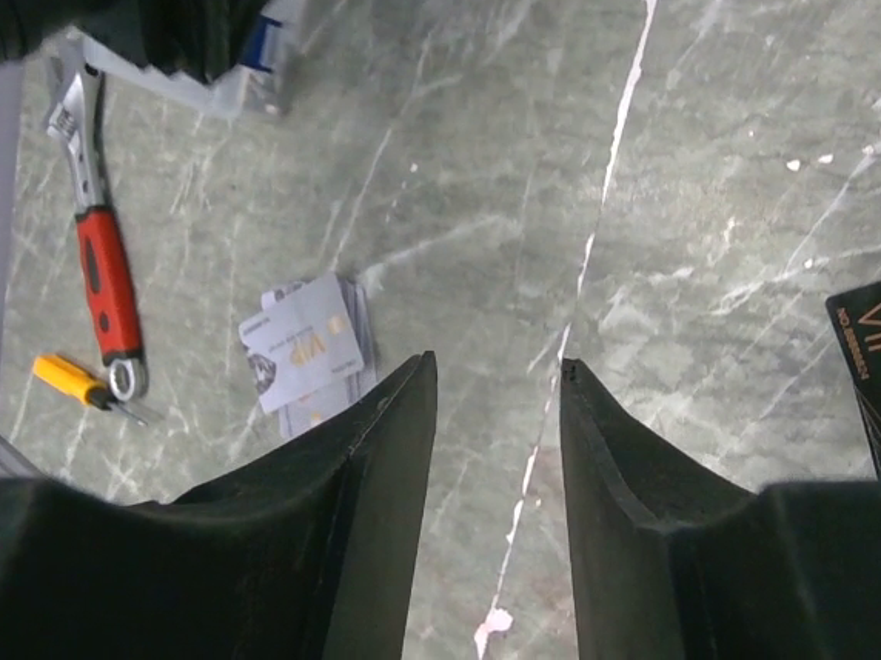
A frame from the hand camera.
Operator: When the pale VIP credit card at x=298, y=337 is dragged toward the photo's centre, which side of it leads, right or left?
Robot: right
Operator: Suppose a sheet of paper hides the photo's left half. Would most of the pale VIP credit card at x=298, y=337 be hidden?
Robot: yes
